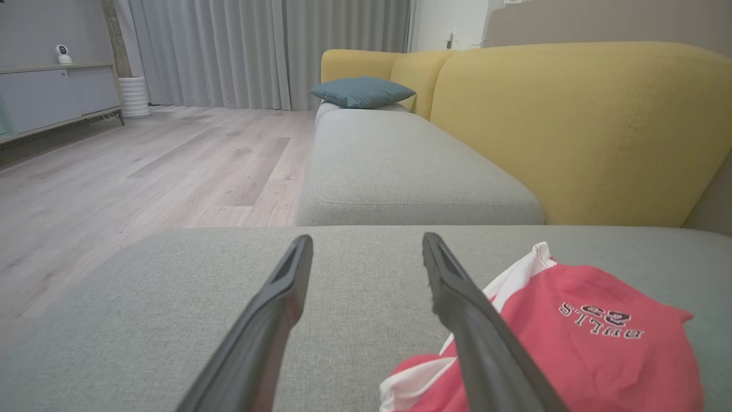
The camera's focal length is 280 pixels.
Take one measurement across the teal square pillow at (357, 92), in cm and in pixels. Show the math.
Real span ≈ 64.9 cm
Opposite edges: (310, 92), (415, 92)
Span in pixels = 415 - 310 = 105 px
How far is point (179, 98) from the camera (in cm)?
330.1
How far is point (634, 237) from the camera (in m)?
0.433
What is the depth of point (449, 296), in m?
0.077
